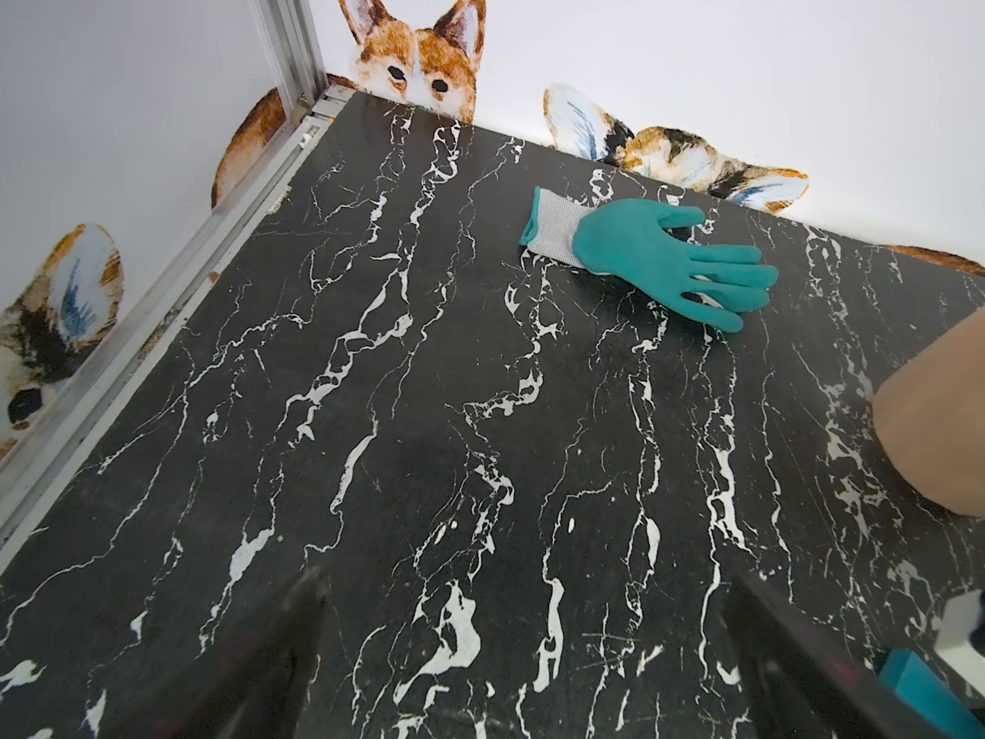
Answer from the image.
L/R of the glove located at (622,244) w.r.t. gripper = Right.
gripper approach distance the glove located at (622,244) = 29.3 centimetres.
